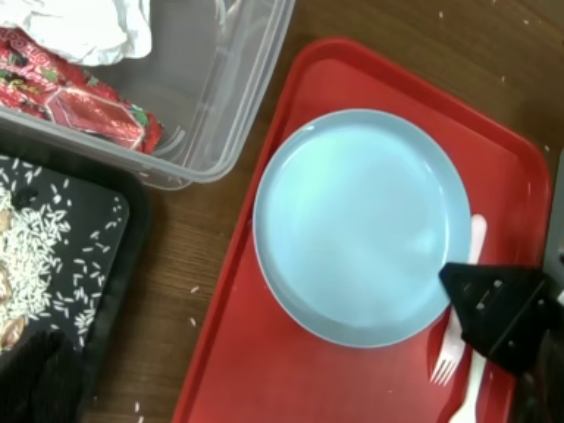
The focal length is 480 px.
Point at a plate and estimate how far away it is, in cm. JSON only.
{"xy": [362, 215], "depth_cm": 39.9}
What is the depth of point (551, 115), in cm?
51.3
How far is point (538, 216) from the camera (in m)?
0.474
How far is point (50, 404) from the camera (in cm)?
8.5
